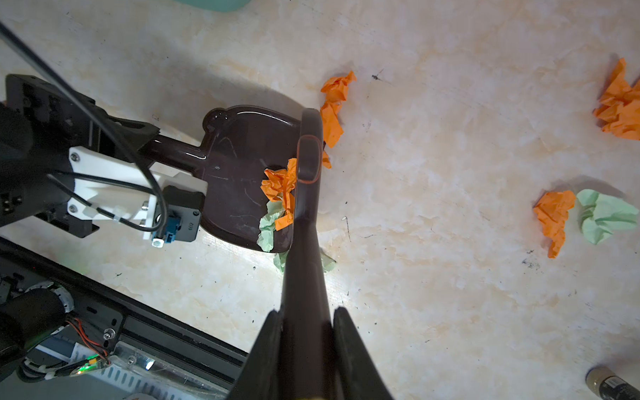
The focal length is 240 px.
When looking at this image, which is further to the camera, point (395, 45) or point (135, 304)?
point (135, 304)

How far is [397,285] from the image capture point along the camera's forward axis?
35.5 cm

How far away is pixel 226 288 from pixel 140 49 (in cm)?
32.4

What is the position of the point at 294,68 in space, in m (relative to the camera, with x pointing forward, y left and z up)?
(0.300, 0.034, 0.161)

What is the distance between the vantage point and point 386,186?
1.085 feet

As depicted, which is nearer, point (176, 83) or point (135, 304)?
point (176, 83)

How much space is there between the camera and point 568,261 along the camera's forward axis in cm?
35.9

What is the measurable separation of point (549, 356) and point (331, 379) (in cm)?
48.7

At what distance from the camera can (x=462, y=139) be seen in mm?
325

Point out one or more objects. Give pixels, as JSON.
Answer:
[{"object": "dark brown brush", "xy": [307, 190]}]

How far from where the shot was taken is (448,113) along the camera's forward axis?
0.318 meters

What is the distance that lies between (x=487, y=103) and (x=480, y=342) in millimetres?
320

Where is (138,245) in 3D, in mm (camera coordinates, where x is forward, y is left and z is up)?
(330, 261, -60)

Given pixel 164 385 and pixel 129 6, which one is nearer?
pixel 129 6

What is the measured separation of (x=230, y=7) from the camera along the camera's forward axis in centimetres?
28.2

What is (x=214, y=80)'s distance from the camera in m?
0.298

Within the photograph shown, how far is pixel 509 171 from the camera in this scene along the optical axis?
335mm

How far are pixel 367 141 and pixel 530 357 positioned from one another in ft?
1.266
